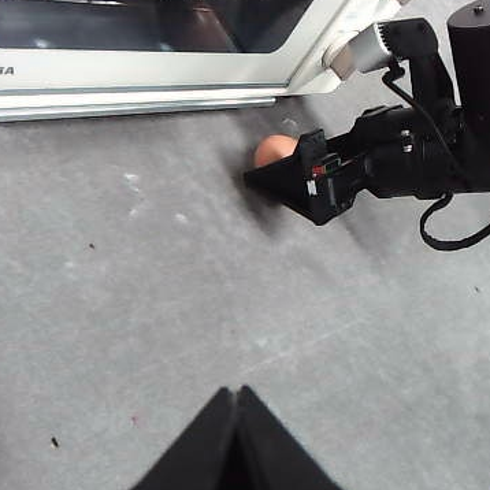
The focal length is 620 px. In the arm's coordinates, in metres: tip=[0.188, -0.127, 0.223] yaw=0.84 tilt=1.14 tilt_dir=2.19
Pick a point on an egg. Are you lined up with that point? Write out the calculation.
Egg: pixel (273, 151)
Going straight down, the gripper lands: below the image
Offset right in the image ≈ 0.106 m
Offset up in the image ≈ 0.319 m
Image right, in the arm's axes = (cos(yaw), sin(yaw)) = (cos(0.84), sin(0.84)) = (0.667, 0.745)
Image up, in the arm's axes = (-sin(yaw), cos(yaw)) = (-0.745, 0.667)
Move = offset right × image right + offset up × image up = 0.106 × (0.667, 0.745) + 0.319 × (-0.745, 0.667) = (-0.167, 0.292) m
New position = tip + move = (0.188, -0.127) + (-0.167, 0.292) = (0.021, 0.165) m
Length of the move = √((-0.167)² + 0.292²) = 0.336 m
Lined up (within 0.02 m)? 0.336 ≥ 0.02, so no
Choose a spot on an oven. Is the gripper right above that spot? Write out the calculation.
Oven: pixel (130, 7)
Going straight down, the gripper lands: below the image
Offset right in the image ≈ -0.029 m
Offset up in the image ≈ 0.292 m
Image right, in the arm's axes = (cos(yaw), sin(yaw)) = (cos(0.84), sin(0.84)) = (0.667, 0.745)
Image up, in the arm's axes = (-sin(yaw), cos(yaw)) = (-0.745, 0.667)
Move = offset right × image right + offset up × image up = -0.029 × (0.667, 0.745) + 0.292 × (-0.745, 0.667) = (-0.237, 0.173) m
New position = tip + move = (0.188, -0.127) + (-0.237, 0.173) = (-0.049, 0.046) m
Length of the move = √((-0.237)² + 0.173²) = 0.293 m
Lined up (within 0.02 m)? 0.293 ≥ 0.02, so no
